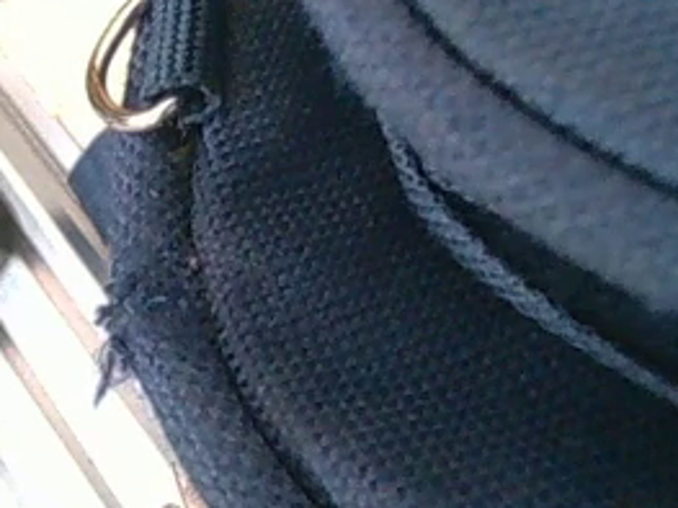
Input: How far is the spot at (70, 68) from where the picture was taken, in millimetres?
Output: 283
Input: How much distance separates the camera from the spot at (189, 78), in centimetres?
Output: 6
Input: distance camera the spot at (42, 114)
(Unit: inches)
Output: 11
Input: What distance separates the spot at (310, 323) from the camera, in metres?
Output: 0.06
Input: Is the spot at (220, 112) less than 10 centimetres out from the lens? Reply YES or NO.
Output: YES
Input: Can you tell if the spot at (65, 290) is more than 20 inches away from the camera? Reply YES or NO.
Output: NO
